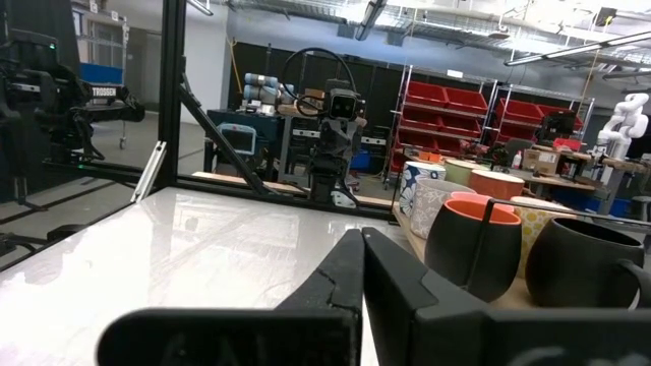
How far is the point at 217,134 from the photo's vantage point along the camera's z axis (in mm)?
716

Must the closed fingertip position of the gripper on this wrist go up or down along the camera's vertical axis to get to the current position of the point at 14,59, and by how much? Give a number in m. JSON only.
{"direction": "up", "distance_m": 0.257}

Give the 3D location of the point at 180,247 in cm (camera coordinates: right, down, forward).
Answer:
(-21.8, 9.3, 48.6)

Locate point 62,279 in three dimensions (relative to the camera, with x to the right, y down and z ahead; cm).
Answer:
(-30.1, 10.7, 37.0)

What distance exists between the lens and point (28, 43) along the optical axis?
64.5cm

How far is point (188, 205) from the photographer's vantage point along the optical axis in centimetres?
65.3

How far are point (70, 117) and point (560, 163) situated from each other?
4109 millimetres

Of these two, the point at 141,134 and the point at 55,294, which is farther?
the point at 141,134

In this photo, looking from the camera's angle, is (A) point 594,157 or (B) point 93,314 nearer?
(B) point 93,314

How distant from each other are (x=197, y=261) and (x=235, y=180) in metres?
0.383

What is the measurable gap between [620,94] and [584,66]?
0.632 meters

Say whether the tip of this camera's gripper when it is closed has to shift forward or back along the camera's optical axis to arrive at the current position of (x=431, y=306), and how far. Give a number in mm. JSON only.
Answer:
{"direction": "back", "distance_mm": 51}

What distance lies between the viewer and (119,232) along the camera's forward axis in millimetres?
500

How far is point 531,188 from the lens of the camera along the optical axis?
3.164 m

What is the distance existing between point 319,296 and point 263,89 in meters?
2.791

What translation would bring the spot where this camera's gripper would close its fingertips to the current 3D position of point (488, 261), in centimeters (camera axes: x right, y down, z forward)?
(15.9, 6.2, 23.5)

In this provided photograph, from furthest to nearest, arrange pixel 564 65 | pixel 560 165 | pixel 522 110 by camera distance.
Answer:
pixel 564 65, pixel 522 110, pixel 560 165

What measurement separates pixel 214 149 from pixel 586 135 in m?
4.995

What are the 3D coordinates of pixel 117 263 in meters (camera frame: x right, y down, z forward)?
(-0.270, 0.101, 0.419)

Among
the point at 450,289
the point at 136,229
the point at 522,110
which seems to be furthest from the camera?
the point at 522,110

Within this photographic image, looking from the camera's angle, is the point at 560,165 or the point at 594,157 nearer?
the point at 594,157

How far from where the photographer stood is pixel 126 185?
76.7 cm

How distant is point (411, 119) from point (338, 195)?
329.7 centimetres

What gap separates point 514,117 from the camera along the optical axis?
151.10 inches

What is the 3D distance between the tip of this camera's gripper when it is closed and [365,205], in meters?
0.695

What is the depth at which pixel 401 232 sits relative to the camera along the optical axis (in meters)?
0.692

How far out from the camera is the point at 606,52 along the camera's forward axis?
4457 mm
